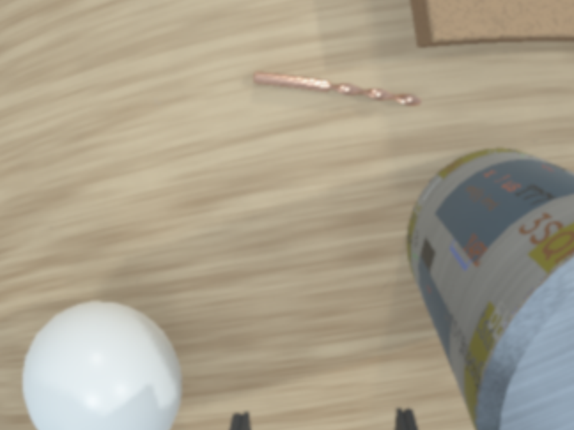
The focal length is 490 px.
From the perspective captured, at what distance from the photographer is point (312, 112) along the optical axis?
0.181 metres

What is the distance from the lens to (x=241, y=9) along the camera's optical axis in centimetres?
17.2

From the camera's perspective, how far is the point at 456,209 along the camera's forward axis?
13.9 cm

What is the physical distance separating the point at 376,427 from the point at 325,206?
112mm

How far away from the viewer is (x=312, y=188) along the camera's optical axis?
0.188m

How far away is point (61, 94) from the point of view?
18.5 centimetres

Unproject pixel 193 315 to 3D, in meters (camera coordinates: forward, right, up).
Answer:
(0.207, -0.041, -0.043)

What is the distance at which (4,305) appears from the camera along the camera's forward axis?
21.4 cm

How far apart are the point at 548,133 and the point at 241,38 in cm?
12.4

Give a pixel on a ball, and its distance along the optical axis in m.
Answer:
(101, 383), 0.152 m

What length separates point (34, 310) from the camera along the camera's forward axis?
213 mm

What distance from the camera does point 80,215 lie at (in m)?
0.198

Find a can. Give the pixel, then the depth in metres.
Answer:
(573, 321), 0.078 metres

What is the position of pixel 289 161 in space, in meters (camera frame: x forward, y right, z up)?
(0.186, 0.001, 0.020)
